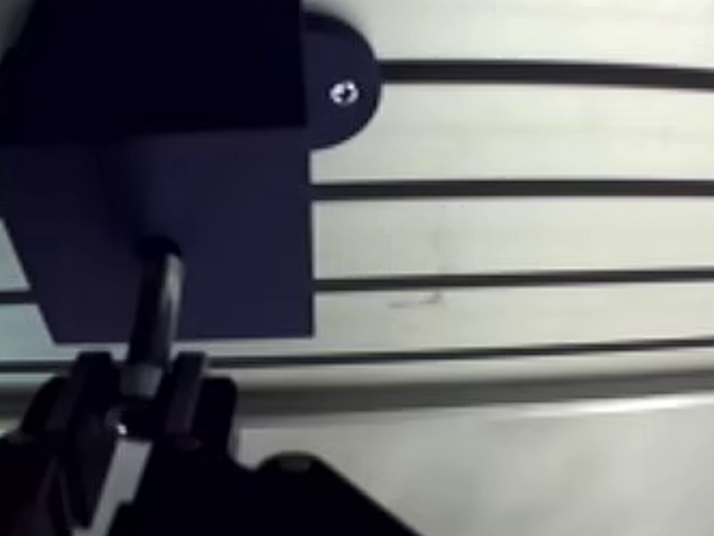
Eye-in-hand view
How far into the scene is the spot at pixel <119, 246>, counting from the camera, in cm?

19.3 cm

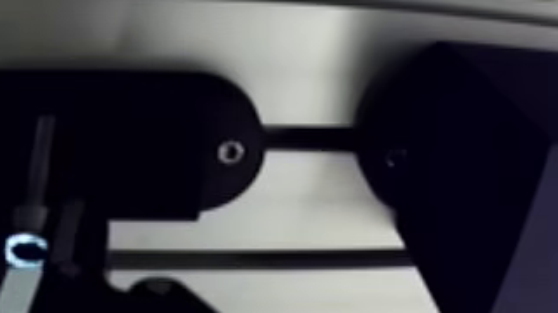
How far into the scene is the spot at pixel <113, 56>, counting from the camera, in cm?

19.5 cm

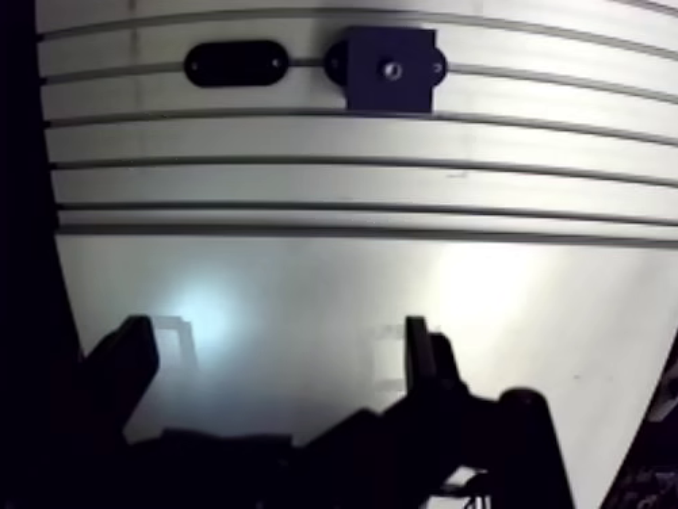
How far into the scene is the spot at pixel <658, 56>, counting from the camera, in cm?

45.7 cm

